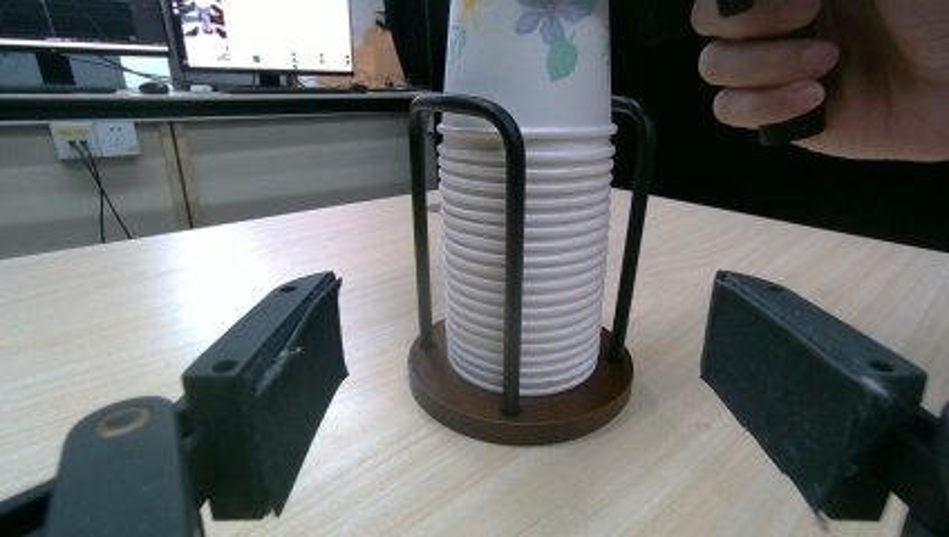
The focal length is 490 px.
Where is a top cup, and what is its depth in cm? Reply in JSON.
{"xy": [529, 45], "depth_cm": 16.2}
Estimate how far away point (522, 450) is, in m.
0.190
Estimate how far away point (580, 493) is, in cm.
17.1
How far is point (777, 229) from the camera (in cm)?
48.4
